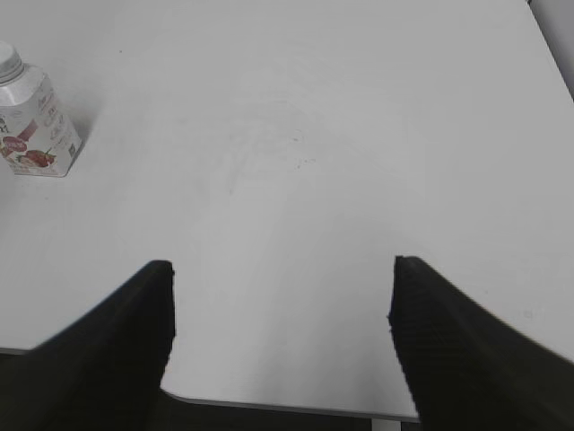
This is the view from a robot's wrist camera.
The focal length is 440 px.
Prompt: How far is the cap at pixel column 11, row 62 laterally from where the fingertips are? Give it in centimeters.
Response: Best guess: 21.9 cm left.

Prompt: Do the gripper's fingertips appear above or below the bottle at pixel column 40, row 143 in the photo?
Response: In the photo, the gripper's fingertips are below the bottle at pixel column 40, row 143.

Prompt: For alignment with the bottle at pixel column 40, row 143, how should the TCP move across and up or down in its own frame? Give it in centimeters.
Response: It's 21.8 cm left and 4.9 cm down in the gripper's frame.

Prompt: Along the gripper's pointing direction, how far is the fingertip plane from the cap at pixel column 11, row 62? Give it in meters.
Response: About 0.284 m, forward only.

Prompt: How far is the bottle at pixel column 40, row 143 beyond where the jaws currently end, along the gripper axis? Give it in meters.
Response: 0.299 m more.

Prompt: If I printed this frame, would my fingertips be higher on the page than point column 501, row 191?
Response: No.

